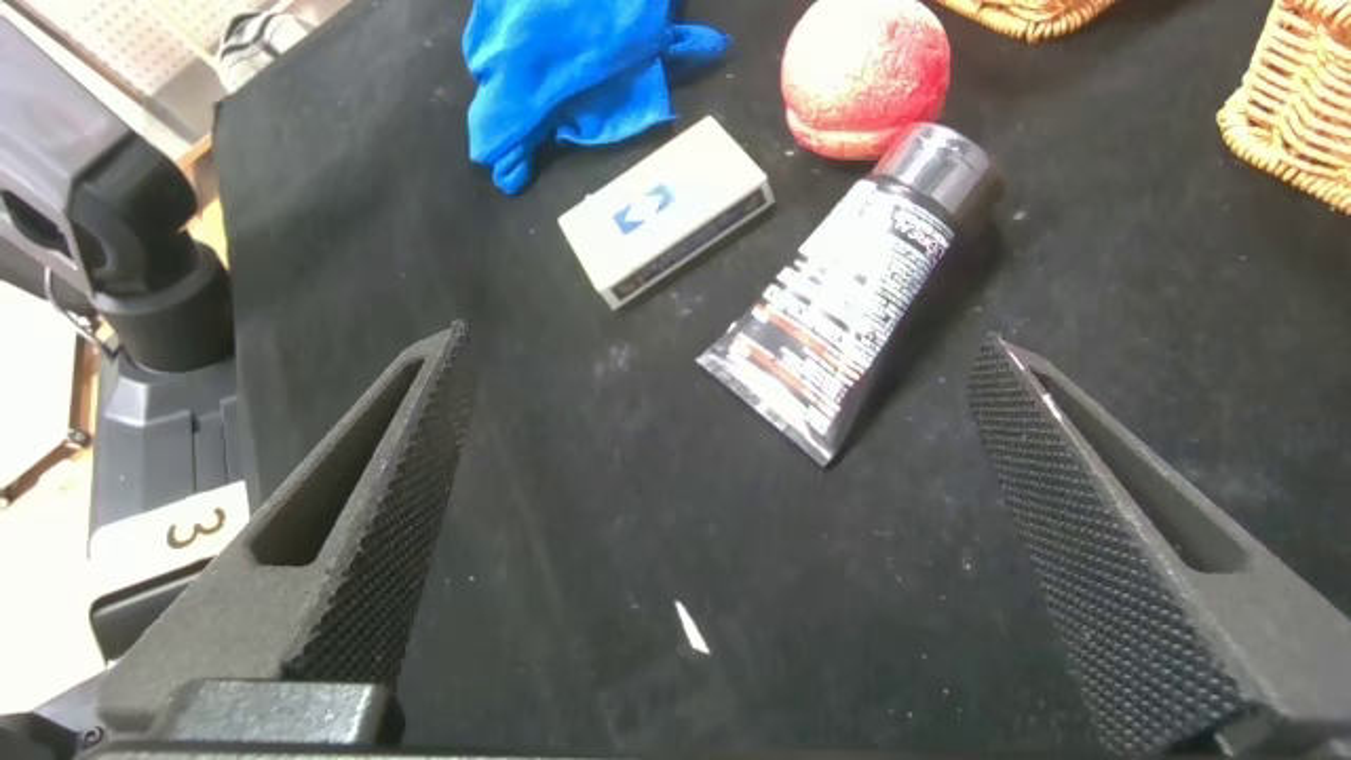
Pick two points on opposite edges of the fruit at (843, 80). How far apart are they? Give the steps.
True size ≈ 7.0 cm
Opposite edges: (779, 80), (948, 80)
Size in the image = 948 − 779 = 169 px
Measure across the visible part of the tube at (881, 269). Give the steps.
True size ≈ 13.0 cm
Opposite edges: (760, 416), (982, 150)
Size in the image = √((982 − 760)² + (416 − 150)²) = 346 px
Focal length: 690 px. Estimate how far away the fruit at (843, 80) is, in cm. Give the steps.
Depth = focal length × true size ÷ size in the image = 690 × 7.0 ÷ 169 = 28.6 cm
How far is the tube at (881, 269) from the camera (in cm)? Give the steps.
Depth = focal length × true size ÷ size in the image = 690 × 13.0 ÷ 346 = 25.9 cm
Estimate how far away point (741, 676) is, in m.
0.239
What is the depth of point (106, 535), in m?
0.429
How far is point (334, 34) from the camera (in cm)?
63.4
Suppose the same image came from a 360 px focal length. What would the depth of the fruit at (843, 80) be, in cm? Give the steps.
Depth = focal length × true size ÷ size in the image = 360 × 7.0 ÷ 169 = 14.9 cm
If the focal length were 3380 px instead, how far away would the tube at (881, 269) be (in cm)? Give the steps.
Depth = focal length × true size ÷ size in the image = 3380 × 13.0 ÷ 346 = 127.0 cm
